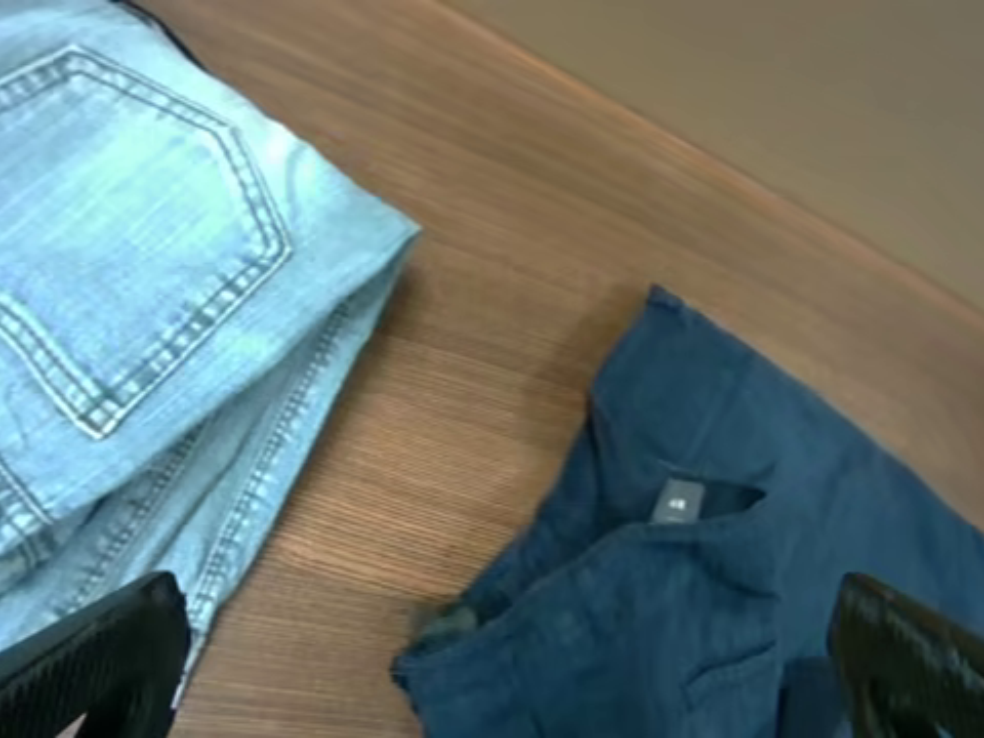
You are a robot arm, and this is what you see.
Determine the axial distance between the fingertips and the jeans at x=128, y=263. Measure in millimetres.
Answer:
Approx. 187 millimetres.
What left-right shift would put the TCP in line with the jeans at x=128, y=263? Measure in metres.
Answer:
I'd say 0.155 metres to the left.
